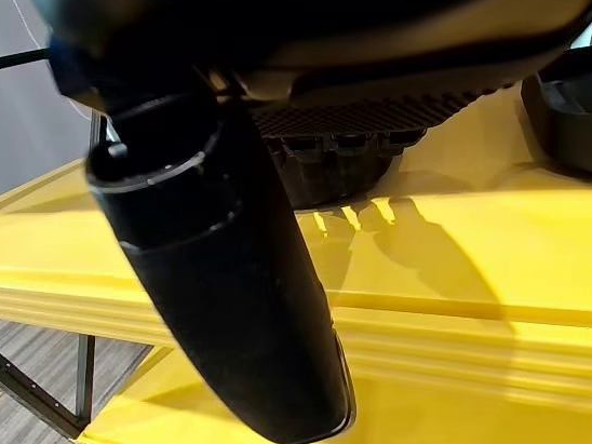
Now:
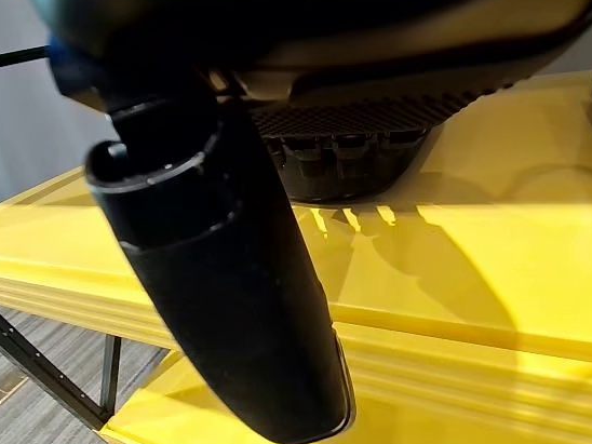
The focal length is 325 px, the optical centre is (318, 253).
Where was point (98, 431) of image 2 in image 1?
[75, 440]
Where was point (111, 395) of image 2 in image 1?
[87, 403]
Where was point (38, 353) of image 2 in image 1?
[8, 364]
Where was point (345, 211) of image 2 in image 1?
moved
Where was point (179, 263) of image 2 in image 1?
on the gripper
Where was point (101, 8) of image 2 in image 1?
on the gripper
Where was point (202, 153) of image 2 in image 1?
on the gripper
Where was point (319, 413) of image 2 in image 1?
on the gripper
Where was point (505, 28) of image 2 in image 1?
on the gripper
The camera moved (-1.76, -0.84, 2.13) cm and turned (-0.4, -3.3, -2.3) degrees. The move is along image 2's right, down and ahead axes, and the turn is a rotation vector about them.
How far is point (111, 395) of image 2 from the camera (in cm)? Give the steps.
In image 1: (87, 403)
Lens distortion: small
Corrected for the turn = (87, 403) rotated by (0.4, 3.3, 2.3) degrees = (109, 386)
Shift in y = 386 - 395 = -9 px, too small to triangulate
Depth by eye ≈ 62.7 cm
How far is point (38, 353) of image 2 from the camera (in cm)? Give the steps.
In image 1: (8, 364)
Lens distortion: small
Corrected for the turn = (8, 364) rotated by (0.4, 3.3, 2.3) degrees = (39, 344)
Shift in y = 344 - 353 = -9 px, too small to triangulate
Depth by eye ≈ 54.2 cm
